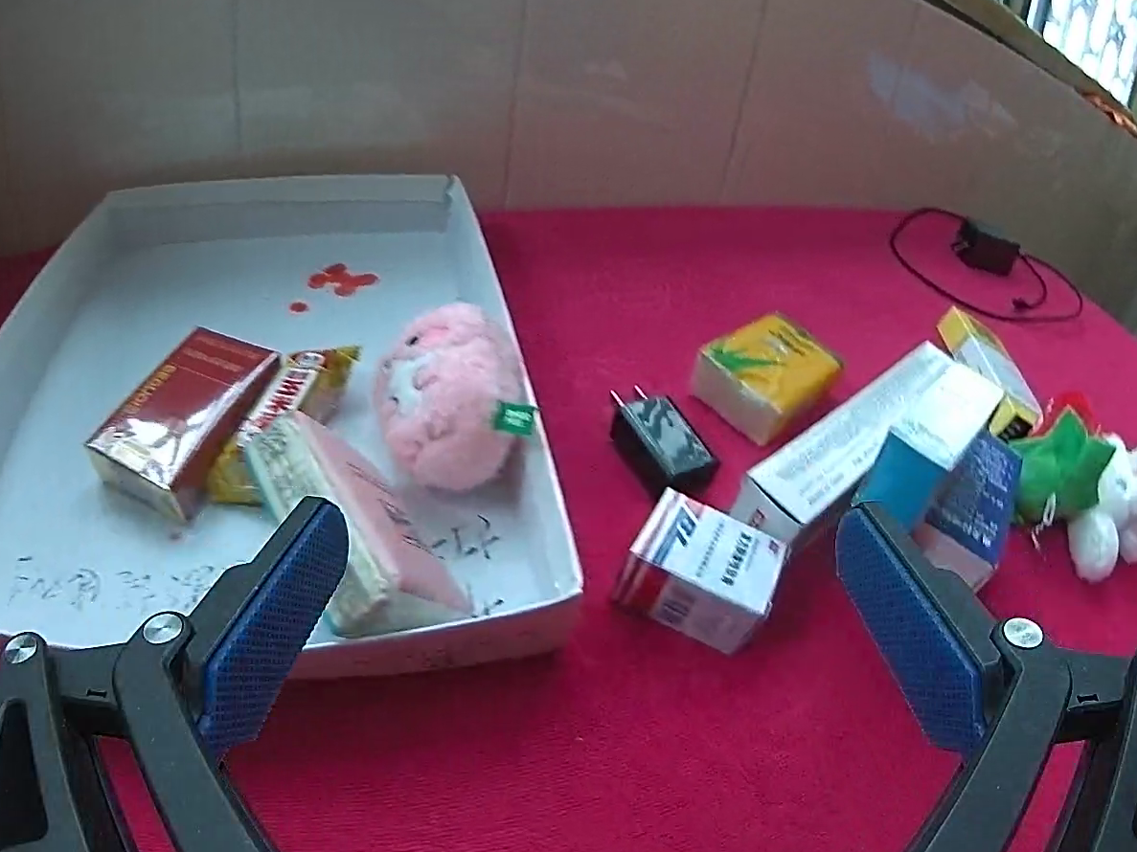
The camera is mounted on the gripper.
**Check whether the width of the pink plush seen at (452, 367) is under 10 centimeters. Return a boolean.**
True

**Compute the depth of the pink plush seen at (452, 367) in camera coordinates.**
20 centimeters.

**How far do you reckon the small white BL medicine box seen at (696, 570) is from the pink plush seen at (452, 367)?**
11 centimeters.

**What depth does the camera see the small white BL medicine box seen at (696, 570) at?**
18 centimeters.

